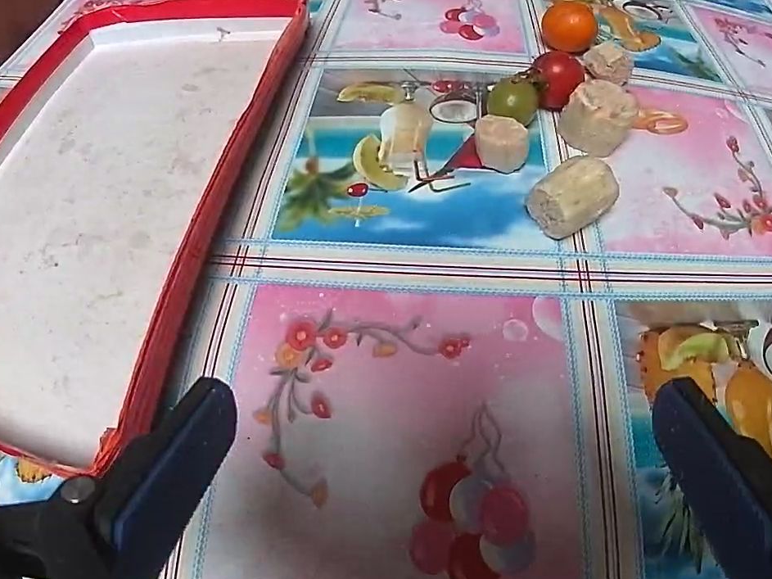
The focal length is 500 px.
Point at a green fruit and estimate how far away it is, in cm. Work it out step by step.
Pixel: (512, 98)
Edges: (488, 91), (537, 107)
Apparent size = sqrt((537 - 488)**2 + (107 - 91)**2) = 52 px
True size ~ 2.5 cm
Distance = focal length * true size / apparent size = 500 * 2.5 / 52 = 24.0 cm
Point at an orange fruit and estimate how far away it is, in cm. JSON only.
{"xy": [571, 20], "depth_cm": 27.9}
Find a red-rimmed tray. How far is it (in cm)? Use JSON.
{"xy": [29, 309], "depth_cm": 17.1}
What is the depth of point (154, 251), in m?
0.195
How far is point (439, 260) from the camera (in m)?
0.203
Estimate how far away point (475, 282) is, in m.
0.197
